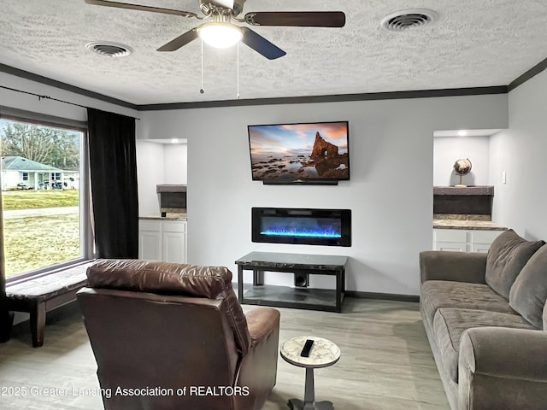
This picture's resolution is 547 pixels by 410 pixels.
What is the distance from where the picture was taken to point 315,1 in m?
2.25

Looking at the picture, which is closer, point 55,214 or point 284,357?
point 284,357

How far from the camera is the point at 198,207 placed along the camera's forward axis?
5355 mm

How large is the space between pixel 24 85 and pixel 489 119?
4.81m

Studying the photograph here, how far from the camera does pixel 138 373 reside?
210 centimetres

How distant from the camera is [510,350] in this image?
1886mm

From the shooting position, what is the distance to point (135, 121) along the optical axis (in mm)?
5492

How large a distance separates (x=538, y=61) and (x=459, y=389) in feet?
9.33

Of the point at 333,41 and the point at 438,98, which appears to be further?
the point at 438,98

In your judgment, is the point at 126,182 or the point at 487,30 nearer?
the point at 487,30

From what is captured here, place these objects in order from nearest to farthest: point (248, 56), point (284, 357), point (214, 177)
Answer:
point (284, 357) < point (248, 56) < point (214, 177)

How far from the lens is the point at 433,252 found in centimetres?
384

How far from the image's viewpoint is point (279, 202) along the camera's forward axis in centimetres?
504

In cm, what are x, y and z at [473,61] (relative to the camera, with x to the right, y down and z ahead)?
(172, -123, 340)

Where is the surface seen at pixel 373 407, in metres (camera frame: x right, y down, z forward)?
(0.64, 1.29, 2.52)

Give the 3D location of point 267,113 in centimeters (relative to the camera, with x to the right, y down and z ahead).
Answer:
(-7, -116, 502)

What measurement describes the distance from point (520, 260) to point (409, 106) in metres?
2.23

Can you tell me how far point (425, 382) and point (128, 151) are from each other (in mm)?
4261

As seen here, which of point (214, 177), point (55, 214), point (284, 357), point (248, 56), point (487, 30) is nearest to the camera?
point (284, 357)

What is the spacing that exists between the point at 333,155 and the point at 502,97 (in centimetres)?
192

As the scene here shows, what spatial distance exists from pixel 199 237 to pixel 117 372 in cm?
326

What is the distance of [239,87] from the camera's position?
442cm

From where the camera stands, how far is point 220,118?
5.21 meters
